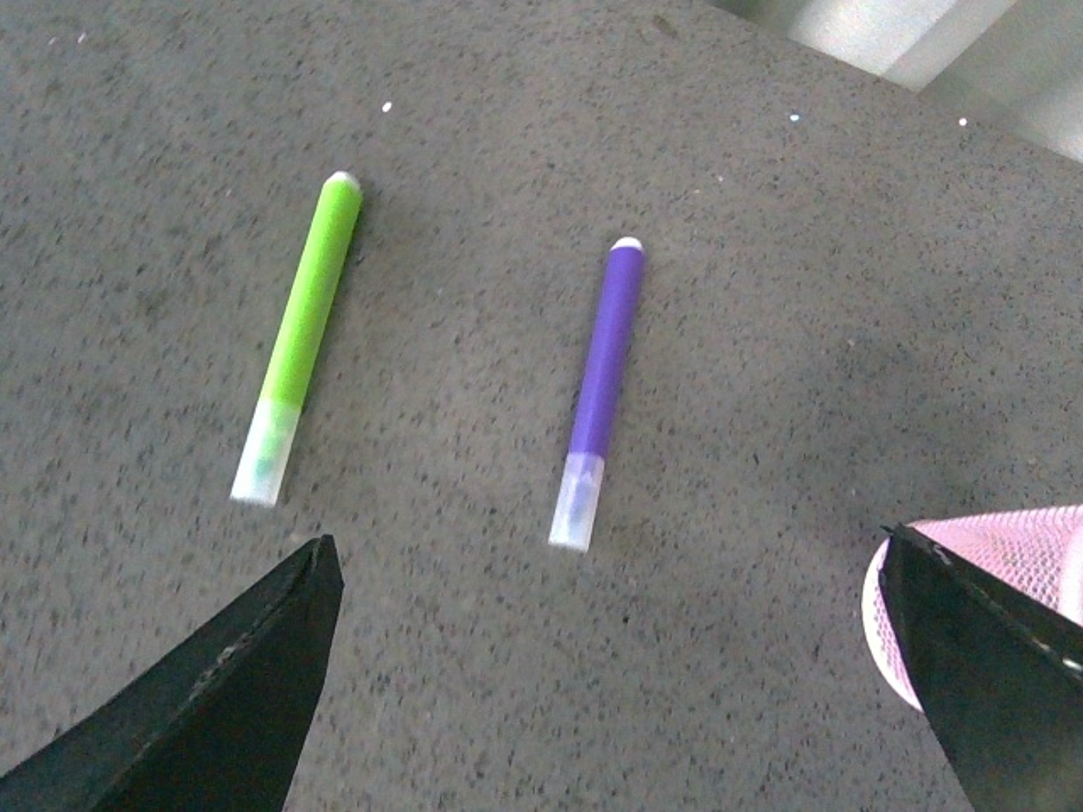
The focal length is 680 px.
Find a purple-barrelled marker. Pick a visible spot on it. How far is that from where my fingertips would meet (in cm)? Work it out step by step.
Where the fingertips would meet: pixel (599, 558), depth: about 10.2 cm
Purple-barrelled marker: pixel (581, 486), depth: about 25.7 cm
Forward = object depth - fingertip depth = 25.7 - 10.2 = 15.5 cm
Right of the fingertips: about 0.7 cm
Down from the fingertips: about 0.5 cm
Total distance = sqrt(forward^2 + right^2 + down^2) = sqrt(15.5^2 + 0.7^2 + 0.5^2) = 15.5 cm
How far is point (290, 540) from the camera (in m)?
0.234
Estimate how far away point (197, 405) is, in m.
0.240
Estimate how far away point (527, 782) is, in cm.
23.1
